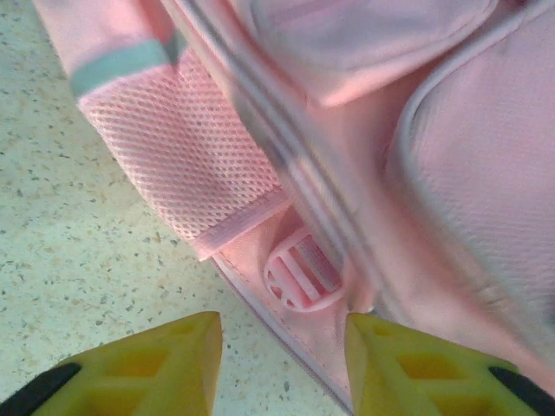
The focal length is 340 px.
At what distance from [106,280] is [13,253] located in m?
0.047

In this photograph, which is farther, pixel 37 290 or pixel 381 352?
pixel 37 290

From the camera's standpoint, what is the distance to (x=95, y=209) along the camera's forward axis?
0.602 feet

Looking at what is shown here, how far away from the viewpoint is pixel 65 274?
176 mm

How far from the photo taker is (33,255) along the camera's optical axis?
173mm

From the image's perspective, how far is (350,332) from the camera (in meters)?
0.086

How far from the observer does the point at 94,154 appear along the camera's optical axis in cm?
18.7

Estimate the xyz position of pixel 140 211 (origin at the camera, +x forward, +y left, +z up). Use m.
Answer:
(0.189, 0.077, -0.002)

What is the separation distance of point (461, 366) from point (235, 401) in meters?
0.158

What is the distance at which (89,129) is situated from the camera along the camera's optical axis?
0.188 meters

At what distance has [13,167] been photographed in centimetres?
17.6

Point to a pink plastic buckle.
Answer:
(303, 271)

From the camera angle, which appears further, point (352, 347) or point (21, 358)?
point (21, 358)

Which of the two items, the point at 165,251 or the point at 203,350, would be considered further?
the point at 165,251

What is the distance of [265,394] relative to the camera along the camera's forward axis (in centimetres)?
19.1

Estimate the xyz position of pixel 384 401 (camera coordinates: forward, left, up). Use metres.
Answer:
(0.060, -0.019, -0.035)

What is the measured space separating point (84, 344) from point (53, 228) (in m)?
0.063

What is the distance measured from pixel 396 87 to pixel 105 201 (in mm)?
158
